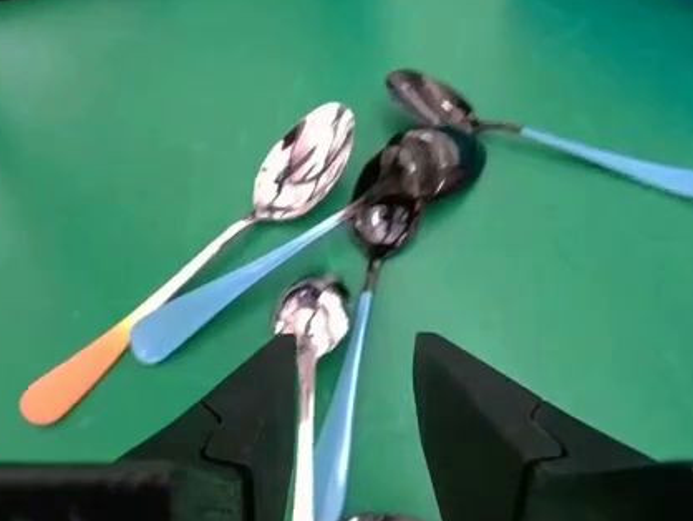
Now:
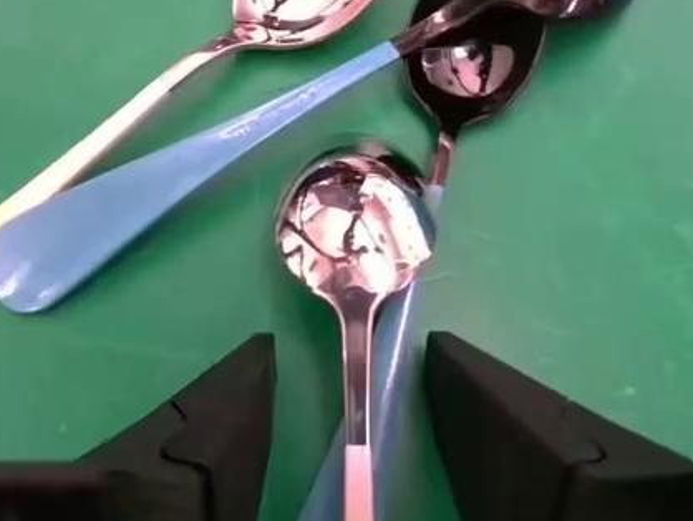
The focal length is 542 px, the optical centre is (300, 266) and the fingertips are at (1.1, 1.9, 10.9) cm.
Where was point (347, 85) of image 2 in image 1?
[318, 237]
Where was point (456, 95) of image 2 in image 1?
[373, 243]
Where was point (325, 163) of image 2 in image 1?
[301, 284]
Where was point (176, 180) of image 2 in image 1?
[226, 294]
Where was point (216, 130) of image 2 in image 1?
[244, 271]
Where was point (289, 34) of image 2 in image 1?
[282, 215]
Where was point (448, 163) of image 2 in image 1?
[377, 277]
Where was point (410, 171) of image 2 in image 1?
[344, 289]
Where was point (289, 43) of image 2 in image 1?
[283, 217]
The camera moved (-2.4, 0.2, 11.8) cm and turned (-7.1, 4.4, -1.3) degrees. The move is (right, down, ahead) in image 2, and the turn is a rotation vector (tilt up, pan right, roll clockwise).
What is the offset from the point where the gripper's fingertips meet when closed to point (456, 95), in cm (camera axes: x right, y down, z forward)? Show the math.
Same point in image 1: (373, 243)
Lens distortion: small
With the camera's turn undone = (373, 243) rotated by (7.1, -4.4, 1.3) degrees = (333, 177)
Parallax in x = 333 - 456 = -123 px
Pixels from centre = 333 - 300 = 33 px
Depth = (focal length * move right - pixels from centre * move ahead) / parallax = (542 * (-2.4) - 33 * 11.8) / (-123) = (-1300.8 - 389.4) / (-123) = -1690.2 / (-123) = 13.7 cm
Right of the camera = (x - centre x) * depth / focal length = (456 - 300) * 13.7 / 542 = 3.9 cm
Down from the camera = (y - centre y) * depth / focal length = (95 - 266) * 13.7 / 542 = -4.3 cm
Offset = (right, down, depth) - fingertips = (3.9, -4.3, 13.7) - (1.1, 1.9, 10.9) = (2.8, -6.2, 2.8) cm
Between the fingers? no
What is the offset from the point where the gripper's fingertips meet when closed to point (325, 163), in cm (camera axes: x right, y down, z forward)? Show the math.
Same point in image 1: (301, 284)
Lens distortion: small
With the camera's turn undone = (301, 284) rotated by (7.1, -4.4, 1.3) degrees = (260, 216)
Parallax in x = 260 - 325 = -65 px
Pixels from centre = 260 - 300 = -40 px
Depth = (focal length * move right - pixels from centre * move ahead) / parallax = (542 * (-2.4) - (-40) * 11.8) / (-65) = (-1300.8 - (-472)) / (-65) = -828.8 / (-65) = 12.8 cm
Right of the camera = (x - centre x) * depth / focal length = (325 - 300) * 12.8 / 542 = 0.6 cm
Down from the camera = (y - centre y) * depth / focal length = (163 - 266) * 12.8 / 542 = -2.4 cm
Offset = (right, down, depth) - fingertips = (0.6, -2.4, 12.8) - (1.1, 1.9, 10.9) = (-0.5, -4.3, 1.9) cm
Between the fingers? no
